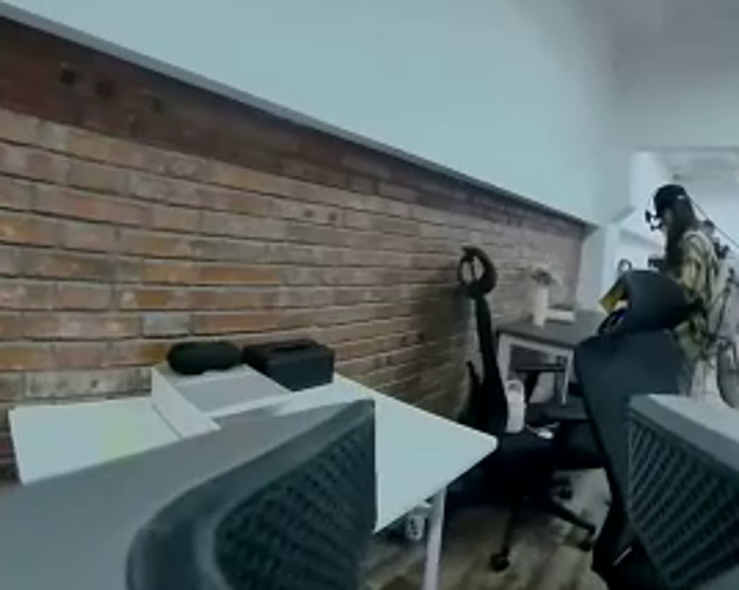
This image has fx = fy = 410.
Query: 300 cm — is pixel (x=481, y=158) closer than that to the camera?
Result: Yes
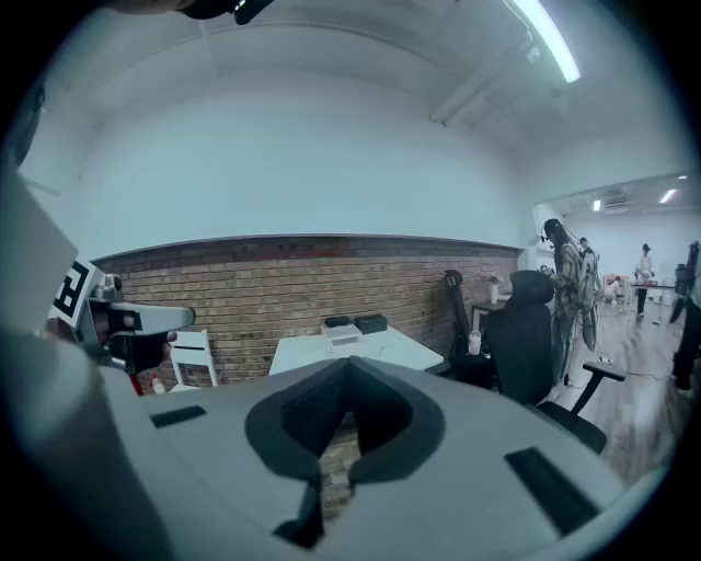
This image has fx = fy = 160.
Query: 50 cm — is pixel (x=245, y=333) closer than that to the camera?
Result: No
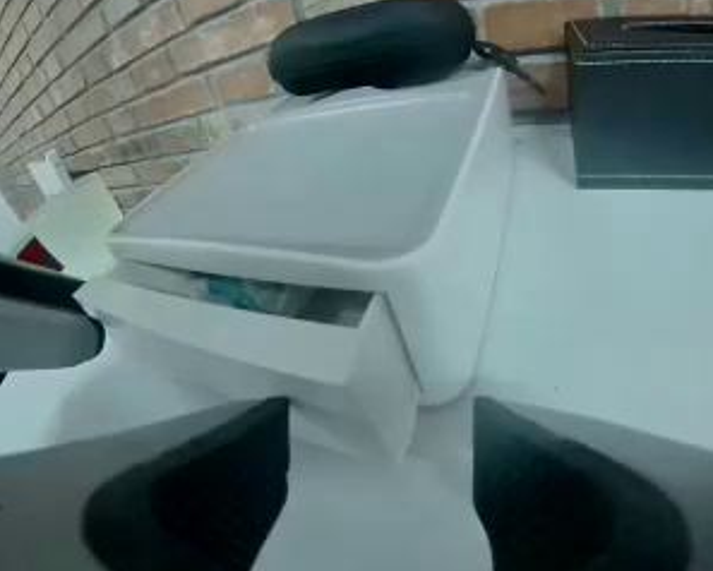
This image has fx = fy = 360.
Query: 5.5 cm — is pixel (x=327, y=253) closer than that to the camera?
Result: No
